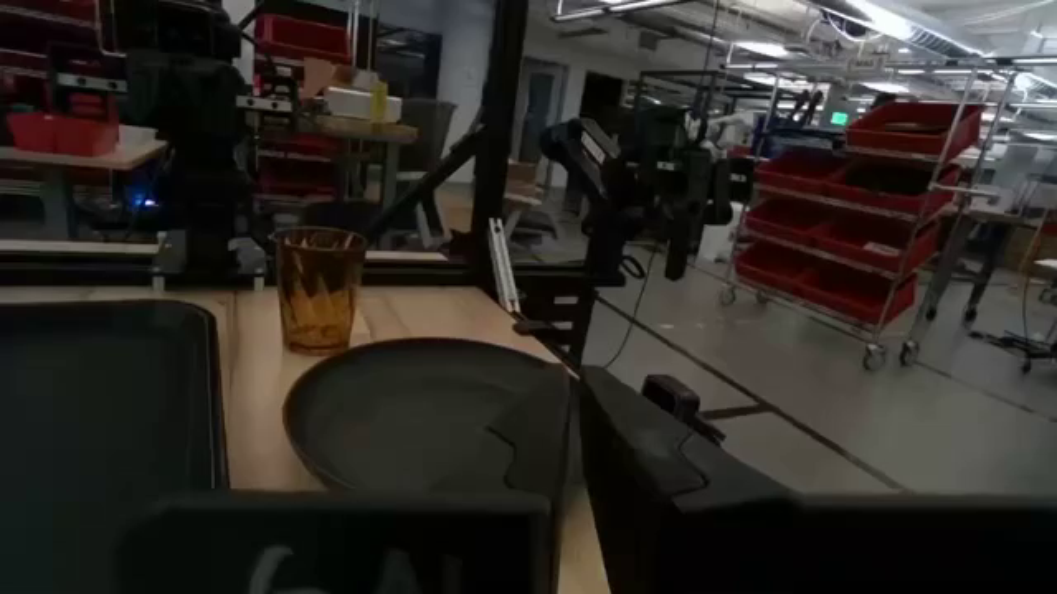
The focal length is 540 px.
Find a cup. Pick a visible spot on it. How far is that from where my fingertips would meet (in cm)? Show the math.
Where the fingertips would meet: pixel (582, 395), depth ≈ 11.0 cm
Cup: pixel (321, 253), depth ≈ 49.9 cm
Ahead = object depth − fingertip depth = 49.9 − 11.0 = 38.9 cm
Right of the fingertips ≈ -20.8 cm
Down from the fingertips ≈ -6.5 cm
Distance = √(ahead² + right² + down²) = √(38.9² + (-20.8)² + (-6.5)²) = 44.6 cm
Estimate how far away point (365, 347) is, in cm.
48.8
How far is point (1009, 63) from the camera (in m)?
4.621
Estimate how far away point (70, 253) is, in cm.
65.1
